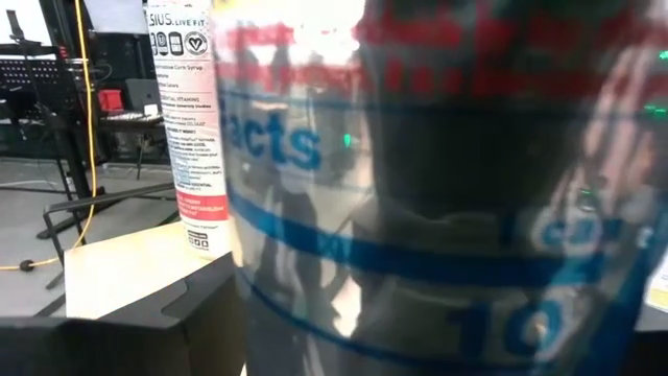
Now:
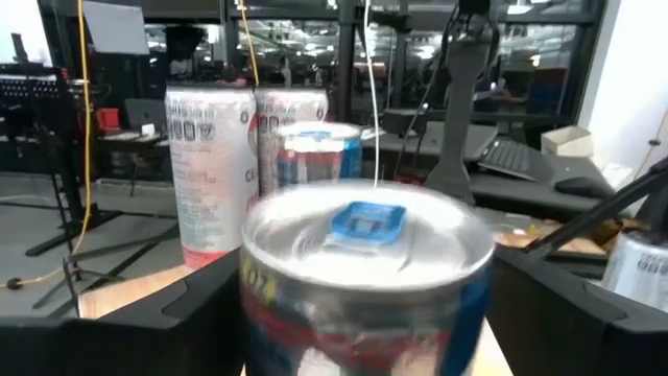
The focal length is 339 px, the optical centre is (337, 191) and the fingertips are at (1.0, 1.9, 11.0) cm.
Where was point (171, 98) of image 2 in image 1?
[153, 5]
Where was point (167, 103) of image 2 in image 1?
[148, 12]
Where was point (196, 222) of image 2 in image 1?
[190, 158]
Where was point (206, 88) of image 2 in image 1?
out of view
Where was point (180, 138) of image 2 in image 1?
[165, 53]
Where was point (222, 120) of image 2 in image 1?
[214, 26]
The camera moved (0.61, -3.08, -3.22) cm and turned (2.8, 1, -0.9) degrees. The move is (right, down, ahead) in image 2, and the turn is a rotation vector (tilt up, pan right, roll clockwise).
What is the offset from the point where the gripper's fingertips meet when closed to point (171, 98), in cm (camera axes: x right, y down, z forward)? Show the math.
Same point in image 1: (153, 5)
Lens distortion: small
With the camera's turn undone = (153, 5) rotated by (-2.8, -1, 0.9) degrees = (153, 22)
Shift in y = 22 - 98 = -76 px
Pixels from centre = 22 - 191 = -169 px
Depth = (focal length * move down - pixels from centre * move ahead) / shift = (339 * (-3.08) - (-169) * (-3.22)) / (-76) = (-1044.12 - 544.18) / (-76) = -1588.3 / (-76) = 20.9 cm
Right of the camera = (x - centre x) * depth / focal length = (171 - 337) * 20.9 / 339 = -10.2 cm
Down from the camera = (y - centre y) * depth / focal length = (98 - 191) * 20.9 / 339 = -5.7 cm
Offset = (right, down, depth) - fingertips = (-10.2, -5.7, 20.9) - (1.0, 1.9, 11.0) = (-11.2, -7.6, 9.9) cm
Between the fingers? no
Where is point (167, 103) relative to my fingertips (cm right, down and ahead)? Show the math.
Same point in image 1: (148, 12)
Lens distortion: small
With the camera's turn undone = (148, 12) rotated by (-2.8, -1, 0.9) degrees = (148, 28)
Shift in y = 28 - 103 = -75 px
Pixels from centre = 28 - 191 = -163 px
Depth = (focal length * move down - pixels from centre * move ahead) / shift = (339 * (-3.08) - (-163) * (-3.22)) / (-75) = (-1044.12 - 524.86) / (-75) = -1568.98 / (-75) = 20.9 cm
Right of the camera = (x - centre x) * depth / focal length = (167 - 337) * 20.9 / 339 = -10.5 cm
Down from the camera = (y - centre y) * depth / focal length = (103 - 191) * 20.9 / 339 = -5.4 cm
Offset = (right, down, depth) - fingertips = (-10.5, -5.4, 20.9) - (1.0, 1.9, 11.0) = (-11.5, -7.3, 9.9) cm
Between the fingers? no
